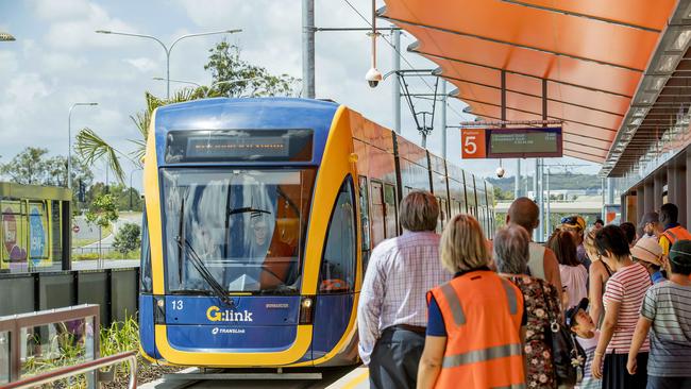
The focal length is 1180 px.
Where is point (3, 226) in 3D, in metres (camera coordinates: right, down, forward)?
(-8.48, 0.80, 29.23)

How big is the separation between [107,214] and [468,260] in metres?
68.2

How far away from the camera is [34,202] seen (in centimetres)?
3078

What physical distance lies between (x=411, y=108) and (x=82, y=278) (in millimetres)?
19106

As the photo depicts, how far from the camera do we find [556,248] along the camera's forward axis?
9336 mm

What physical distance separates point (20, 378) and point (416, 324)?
111 inches

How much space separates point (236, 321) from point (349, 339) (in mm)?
1224

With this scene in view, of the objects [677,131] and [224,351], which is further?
[677,131]

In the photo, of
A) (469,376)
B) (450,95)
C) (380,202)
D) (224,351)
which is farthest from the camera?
(450,95)

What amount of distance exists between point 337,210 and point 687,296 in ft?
19.2

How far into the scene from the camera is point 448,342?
214 inches

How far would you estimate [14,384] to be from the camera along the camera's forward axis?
22.7ft

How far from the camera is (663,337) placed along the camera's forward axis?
7348 millimetres

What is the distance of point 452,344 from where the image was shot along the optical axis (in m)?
5.42

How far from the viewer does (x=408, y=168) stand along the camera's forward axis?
18000mm

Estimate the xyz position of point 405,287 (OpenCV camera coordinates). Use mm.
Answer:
(347, 537, 6797)

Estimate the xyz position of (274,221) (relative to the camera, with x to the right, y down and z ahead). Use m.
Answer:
(-0.75, 0.29, 12.45)

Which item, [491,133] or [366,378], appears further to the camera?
[491,133]

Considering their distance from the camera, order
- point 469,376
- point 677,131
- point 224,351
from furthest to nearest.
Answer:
1. point 677,131
2. point 224,351
3. point 469,376

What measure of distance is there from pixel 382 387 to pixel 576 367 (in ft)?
3.79

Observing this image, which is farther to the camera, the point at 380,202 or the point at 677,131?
the point at 677,131

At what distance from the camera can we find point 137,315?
750 inches

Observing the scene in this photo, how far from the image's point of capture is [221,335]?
12.2 metres
